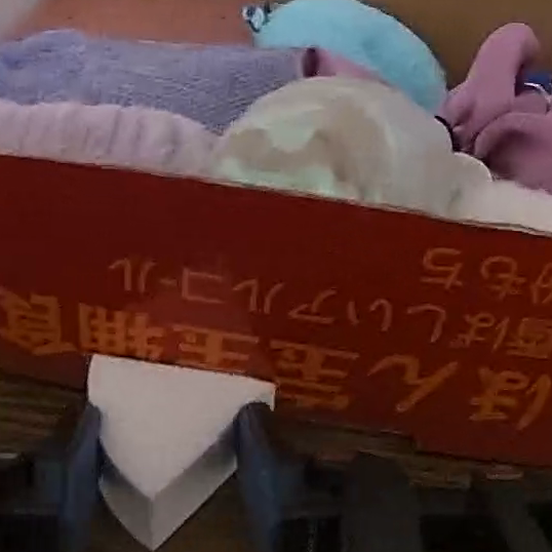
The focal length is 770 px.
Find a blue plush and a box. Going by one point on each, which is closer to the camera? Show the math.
Blue plush: at (341, 26), depth ≈ 29.1 cm
Box: at (506, 345), depth ≈ 14.7 cm
Compare the depths: 14.7 < 29.1
Closer: box
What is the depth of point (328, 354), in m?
0.161
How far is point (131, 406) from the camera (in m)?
0.161
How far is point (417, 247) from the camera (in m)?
0.139
